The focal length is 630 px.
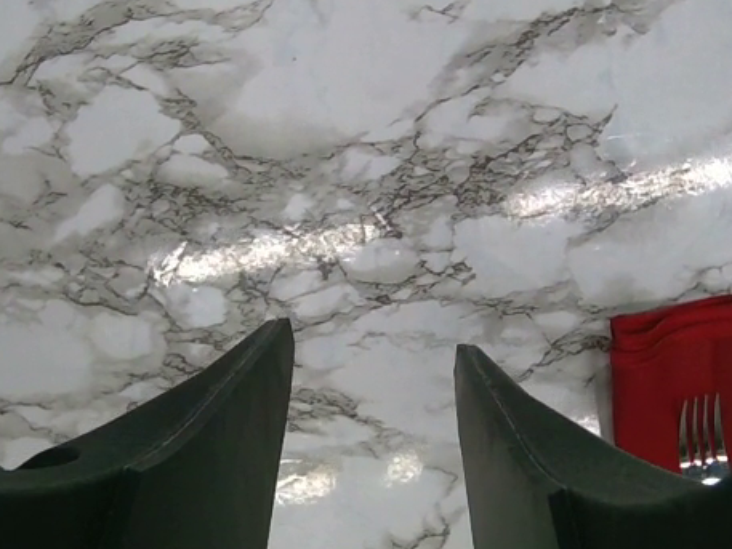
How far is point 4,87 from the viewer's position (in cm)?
32.0

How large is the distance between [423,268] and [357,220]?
0.041m

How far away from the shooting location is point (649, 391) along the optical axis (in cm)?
29.4

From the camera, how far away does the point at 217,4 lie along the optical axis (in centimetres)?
31.5

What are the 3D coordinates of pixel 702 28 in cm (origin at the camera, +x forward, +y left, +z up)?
(30.6, -16.9, 12.4)

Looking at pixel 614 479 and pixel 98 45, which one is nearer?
pixel 614 479

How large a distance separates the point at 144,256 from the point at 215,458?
246mm

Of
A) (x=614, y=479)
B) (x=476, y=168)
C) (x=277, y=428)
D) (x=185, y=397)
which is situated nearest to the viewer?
(x=614, y=479)

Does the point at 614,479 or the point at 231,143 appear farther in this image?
the point at 231,143

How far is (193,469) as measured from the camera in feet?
0.275

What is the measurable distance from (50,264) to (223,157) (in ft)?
0.340

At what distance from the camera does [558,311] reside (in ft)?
1.028

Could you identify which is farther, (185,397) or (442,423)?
(442,423)

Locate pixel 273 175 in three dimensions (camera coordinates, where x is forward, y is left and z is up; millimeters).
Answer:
(317, 46, 50)

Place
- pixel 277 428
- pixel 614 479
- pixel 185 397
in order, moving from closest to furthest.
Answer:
pixel 614 479 < pixel 185 397 < pixel 277 428

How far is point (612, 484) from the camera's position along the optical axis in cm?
6.7

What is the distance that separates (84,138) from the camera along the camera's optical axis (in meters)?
0.320

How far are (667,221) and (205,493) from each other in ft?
0.944

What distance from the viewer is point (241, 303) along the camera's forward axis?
12.58 inches

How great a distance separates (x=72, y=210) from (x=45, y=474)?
0.276 metres

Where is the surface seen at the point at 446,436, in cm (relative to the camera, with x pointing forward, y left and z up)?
(31.8, -4.1, -8.3)

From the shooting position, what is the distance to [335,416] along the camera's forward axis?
320mm

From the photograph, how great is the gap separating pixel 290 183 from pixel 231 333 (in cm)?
8.2
